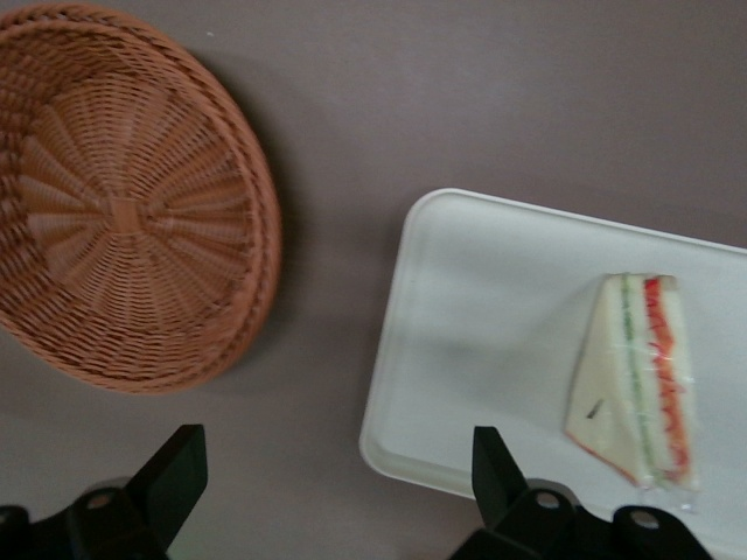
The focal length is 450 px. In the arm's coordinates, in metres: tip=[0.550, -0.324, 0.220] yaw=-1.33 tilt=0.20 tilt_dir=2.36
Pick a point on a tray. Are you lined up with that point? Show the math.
Tray: at (467, 303)
Where the gripper would land: (405, 280)
Offset right in the picture: about 0.050 m
Offset up in the picture: about -0.018 m
Picture right, in the arm's axes = (cos(yaw), sin(yaw)) = (cos(-1.33), sin(-1.33)) = (0.238, -0.971)
Picture up, in the arm's axes = (-sin(yaw), cos(yaw)) = (0.971, 0.238)
Move = offset right * picture right + offset up * picture up = 0.050 * (0.238, -0.971) + (-0.018) * (0.971, 0.238) = (-0.006, -0.053) m
Goal = tip + move = (0.550, -0.324) + (-0.006, -0.053) = (0.544, -0.377) m
Length of the move = sqrt((-0.006)^2 + (-0.053)^2) = 0.053 m
Lined up (within 0.02 m)? 0.053 >= 0.02, so no
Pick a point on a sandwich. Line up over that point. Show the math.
Sandwich: at (636, 378)
Where the gripper would land: (405, 280)
Offset right in the picture: about 0.160 m
Offset up in the picture: about -0.045 m
Picture right, in the arm's axes = (cos(yaw), sin(yaw)) = (cos(-1.33), sin(-1.33)) = (0.238, -0.971)
Picture up, in the arm's axes = (-sin(yaw), cos(yaw)) = (0.971, 0.238)
Move = offset right * picture right + offset up * picture up = 0.160 * (0.238, -0.971) + (-0.045) * (0.971, 0.238) = (-0.006, -0.166) m
Goal = tip + move = (0.550, -0.324) + (-0.006, -0.166) = (0.544, -0.490) m
Length of the move = sqrt((-0.006)^2 + (-0.166)^2) = 0.166 m
Lined up already (within 0.02 m)? 0.166 >= 0.02, so no
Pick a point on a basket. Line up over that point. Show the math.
Basket: at (130, 223)
Where the gripper would land: (405, 280)
Offset right in the picture: about -0.234 m
Offset up in the picture: about 0.045 m
Picture right, in the arm's axes = (cos(yaw), sin(yaw)) = (cos(-1.33), sin(-1.33)) = (0.238, -0.971)
Picture up, in the arm's axes = (-sin(yaw), cos(yaw)) = (0.971, 0.238)
Move = offset right * picture right + offset up * picture up = -0.234 * (0.238, -0.971) + 0.045 * (0.971, 0.238) = (-0.012, 0.238) m
Goal = tip + move = (0.550, -0.324) + (-0.012, 0.238) = (0.538, -0.086) m
Length of the move = sqrt((-0.012)^2 + 0.238^2) = 0.238 m
Lined up already (within 0.02 m)? 0.238 >= 0.02, so no
